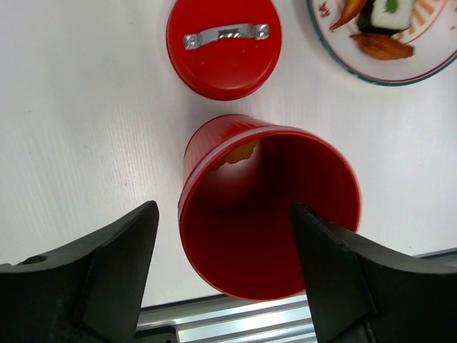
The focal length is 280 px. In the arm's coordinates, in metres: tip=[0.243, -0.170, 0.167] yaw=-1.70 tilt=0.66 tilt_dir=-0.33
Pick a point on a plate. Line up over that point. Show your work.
Plate: at (432, 32)
Going straight down, the gripper lands at: (205, 160)
Offset right in the picture ≈ 0.234 m
Offset up in the picture ≈ 0.136 m
Picture right, in the arm's axes = (cos(yaw), sin(yaw)) = (cos(-1.70), sin(-1.70)) = (-0.129, -0.992)
Picture up, in the arm's axes = (-sin(yaw), cos(yaw)) = (0.992, -0.129)
Move = offset right · picture right + offset up · picture up = 0.234 · (-0.129, -0.992) + 0.136 · (0.992, -0.129) = (0.105, -0.250) m
Target = tip + move = (0.243, -0.170) + (0.105, -0.250) = (0.348, -0.420) m
Distance to move = √(0.105² + (-0.250)²) = 0.271 m
Lined up before moving (within 0.02 m)? 0.271 ≥ 0.02, so no
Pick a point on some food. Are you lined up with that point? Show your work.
Food: at (381, 46)
Going straight down, the gripper lands at: (205, 160)
Offset right in the picture ≈ 0.168 m
Offset up in the picture ≈ 0.117 m
Picture right, in the arm's axes = (cos(yaw), sin(yaw)) = (cos(-1.70), sin(-1.70)) = (-0.129, -0.992)
Picture up, in the arm's axes = (-sin(yaw), cos(yaw)) = (0.992, -0.129)
Move = offset right · picture right + offset up · picture up = 0.168 · (-0.129, -0.992) + 0.117 · (0.992, -0.129) = (0.094, -0.182) m
Target = tip + move = (0.243, -0.170) + (0.094, -0.182) = (0.337, -0.352) m
Distance to move = √(0.094² + (-0.182)²) = 0.205 m
Lined up (within 0.02 m)? 0.205 ≥ 0.02, so no
